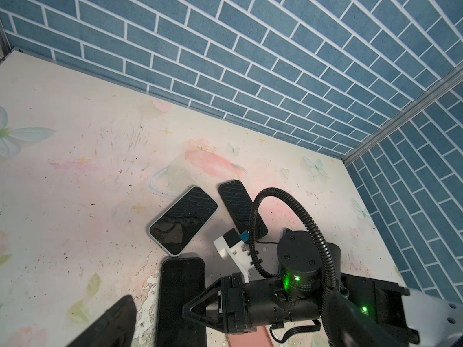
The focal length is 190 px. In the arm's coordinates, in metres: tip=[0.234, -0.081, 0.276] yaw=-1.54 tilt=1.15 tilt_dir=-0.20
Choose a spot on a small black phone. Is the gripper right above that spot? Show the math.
Small black phone: at (232, 190)
Where the gripper would land: (144, 329)
Gap right in the picture ≈ 0.140 m
Gap up in the picture ≈ 0.265 m
Picture right, in the arm's axes = (cos(yaw), sin(yaw)) = (cos(-1.54), sin(-1.54)) = (0.031, -1.000)
Picture up, in the arm's axes = (-sin(yaw), cos(yaw)) = (1.000, 0.031)
Move = gap right * picture right + gap up * picture up = 0.140 * (0.031, -1.000) + 0.265 * (1.000, 0.031) = (0.269, -0.132) m
New position = tip + move = (0.234, -0.081) + (0.269, -0.132) = (0.503, -0.213) m
Length of the move = sqrt(0.269^2 + (-0.132)^2) = 0.300 m
Lined up (within 0.02 m)? 0.300 >= 0.02, so no
